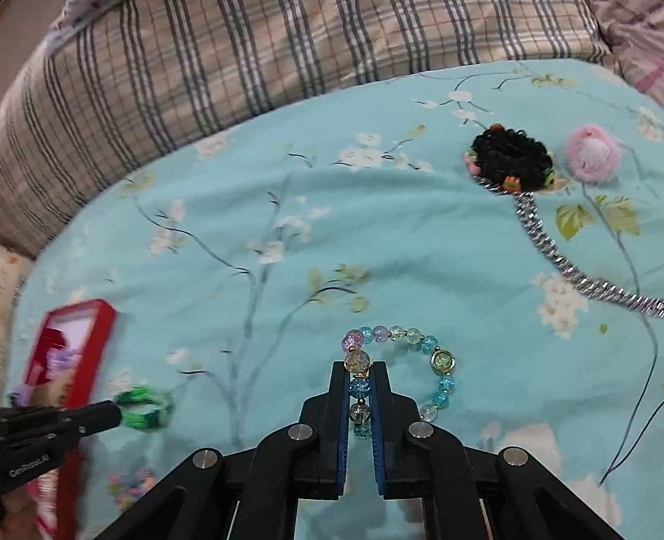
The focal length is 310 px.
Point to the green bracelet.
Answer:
[148,406]

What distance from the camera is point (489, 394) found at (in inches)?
4.84

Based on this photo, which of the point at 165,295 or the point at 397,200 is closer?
the point at 397,200

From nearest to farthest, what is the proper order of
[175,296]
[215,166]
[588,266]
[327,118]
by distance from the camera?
1. [588,266]
2. [175,296]
3. [327,118]
4. [215,166]

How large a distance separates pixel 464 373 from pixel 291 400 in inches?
3.73

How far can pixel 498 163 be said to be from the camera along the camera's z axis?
0.635 ft

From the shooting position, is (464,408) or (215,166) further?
(215,166)

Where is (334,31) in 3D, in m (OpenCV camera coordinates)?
(-0.004, -0.323, 0.333)

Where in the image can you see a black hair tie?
(511, 166)

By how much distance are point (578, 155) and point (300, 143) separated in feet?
0.864

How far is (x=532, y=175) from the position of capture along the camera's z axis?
181 millimetres

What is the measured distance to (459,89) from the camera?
0.921 feet

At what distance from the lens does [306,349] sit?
18.1cm

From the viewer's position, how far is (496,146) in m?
0.197

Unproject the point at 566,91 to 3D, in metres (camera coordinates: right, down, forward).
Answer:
(0.254, -0.208, 0.231)

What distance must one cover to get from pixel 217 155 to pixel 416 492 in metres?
0.402

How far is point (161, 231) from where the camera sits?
1.105 ft

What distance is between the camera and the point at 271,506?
50 millimetres

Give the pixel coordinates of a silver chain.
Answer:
[602, 287]

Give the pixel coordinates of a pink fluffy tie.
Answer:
[594,151]

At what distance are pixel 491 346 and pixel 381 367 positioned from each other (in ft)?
0.214

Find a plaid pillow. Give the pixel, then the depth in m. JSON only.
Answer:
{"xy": [299, 45], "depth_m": 0.343}
